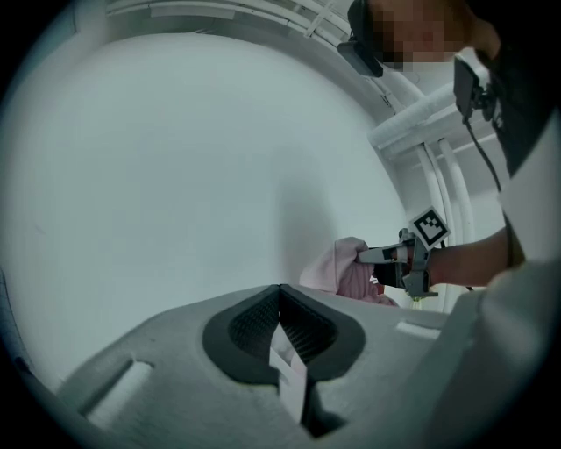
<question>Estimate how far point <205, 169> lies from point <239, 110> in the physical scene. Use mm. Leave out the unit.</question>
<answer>270</answer>
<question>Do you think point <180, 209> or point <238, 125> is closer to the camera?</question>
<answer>point <180, 209></answer>
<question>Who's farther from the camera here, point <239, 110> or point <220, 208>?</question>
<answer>point <239, 110></answer>
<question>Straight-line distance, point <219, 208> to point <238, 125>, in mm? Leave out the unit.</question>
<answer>288</answer>
